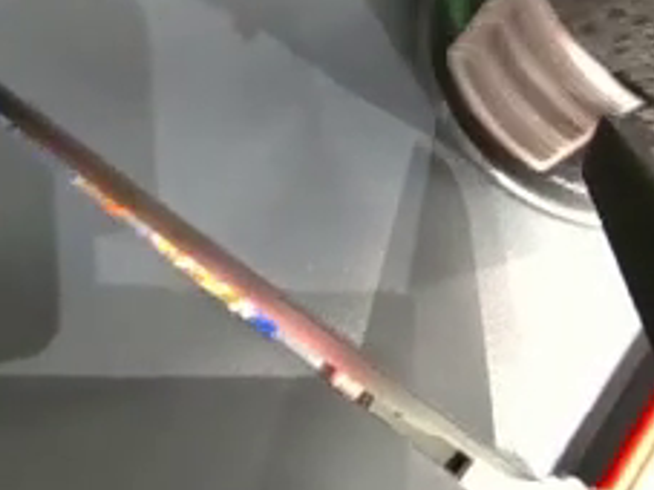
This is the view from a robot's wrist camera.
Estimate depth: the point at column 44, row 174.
~15.8 cm

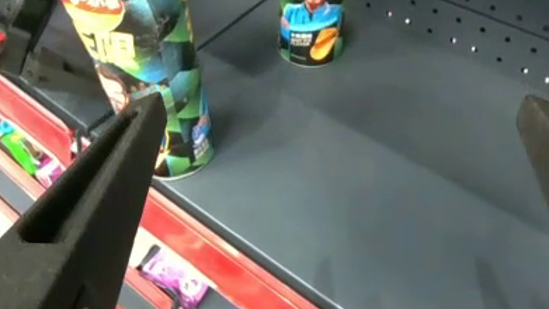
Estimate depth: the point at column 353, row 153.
~38.0 cm

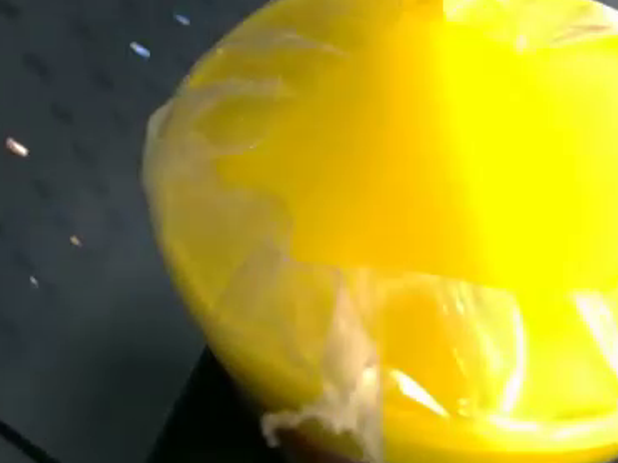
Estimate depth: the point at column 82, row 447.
~24.5 cm

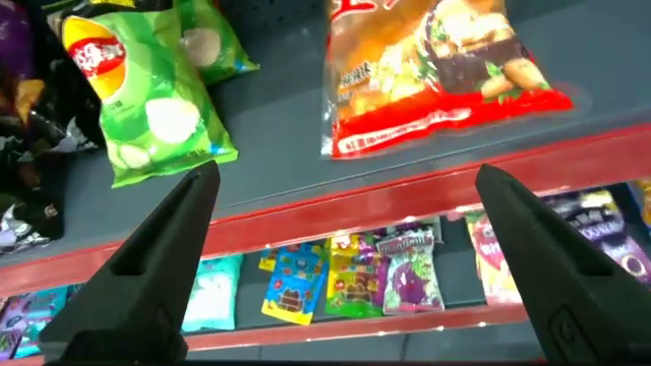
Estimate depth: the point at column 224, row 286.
~72.7 cm

